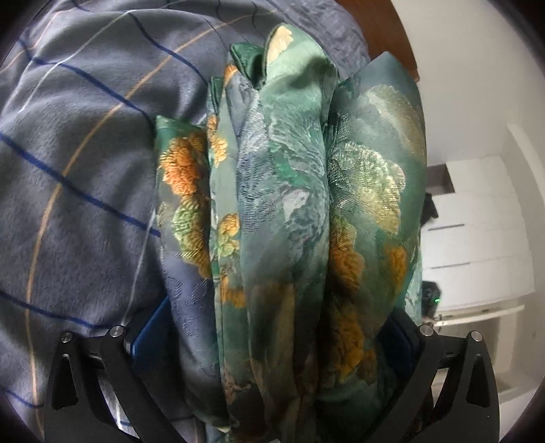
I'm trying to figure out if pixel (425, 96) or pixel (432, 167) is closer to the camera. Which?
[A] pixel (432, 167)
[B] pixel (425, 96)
B
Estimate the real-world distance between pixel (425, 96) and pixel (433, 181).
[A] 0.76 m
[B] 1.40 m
B
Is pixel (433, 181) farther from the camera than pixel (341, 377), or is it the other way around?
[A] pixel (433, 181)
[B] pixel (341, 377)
A
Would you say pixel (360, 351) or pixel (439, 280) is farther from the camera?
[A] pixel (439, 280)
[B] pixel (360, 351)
A
